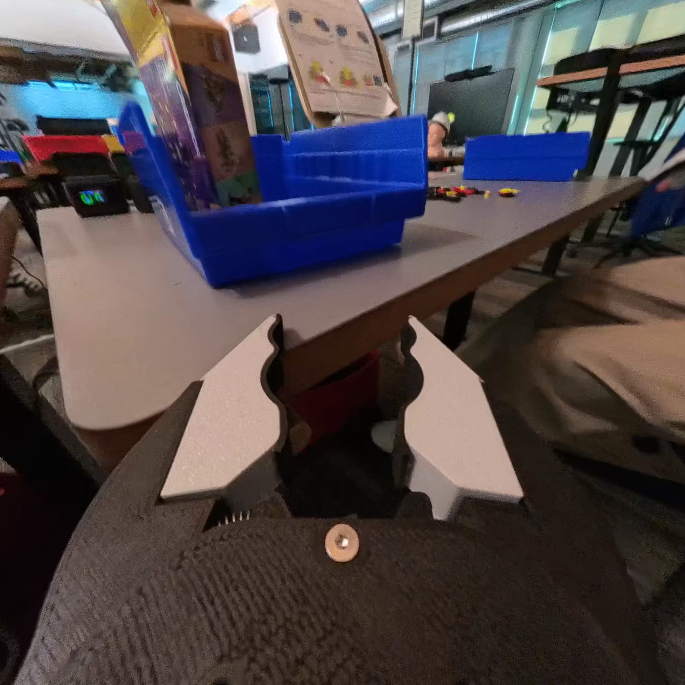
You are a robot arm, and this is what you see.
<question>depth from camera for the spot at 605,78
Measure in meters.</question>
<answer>1.419 m</answer>
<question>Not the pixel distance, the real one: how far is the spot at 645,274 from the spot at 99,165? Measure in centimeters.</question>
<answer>86.8 cm</answer>
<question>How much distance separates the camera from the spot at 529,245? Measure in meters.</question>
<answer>0.329 m</answer>
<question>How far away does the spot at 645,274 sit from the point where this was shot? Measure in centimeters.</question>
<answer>39.6 cm</answer>
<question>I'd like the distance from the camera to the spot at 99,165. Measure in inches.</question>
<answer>19.5 in</answer>
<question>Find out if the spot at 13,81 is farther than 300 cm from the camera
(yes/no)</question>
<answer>Yes</answer>
